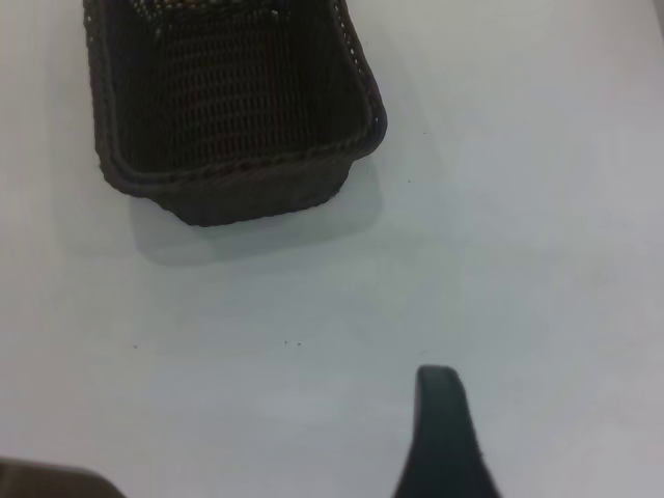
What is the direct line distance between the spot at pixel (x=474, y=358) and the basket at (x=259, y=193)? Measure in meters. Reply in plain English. Measured point to point, the spot at pixel (x=474, y=358) and the basket at (x=259, y=193) are 0.196m apart.
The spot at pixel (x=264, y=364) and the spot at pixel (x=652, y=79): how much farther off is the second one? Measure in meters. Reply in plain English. The extra depth of the spot at pixel (x=652, y=79) over the spot at pixel (x=264, y=364) is 0.162m.
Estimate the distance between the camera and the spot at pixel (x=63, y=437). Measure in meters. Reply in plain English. Relative to the camera, the spot at pixel (x=63, y=437) sits at a depth of 0.423m.
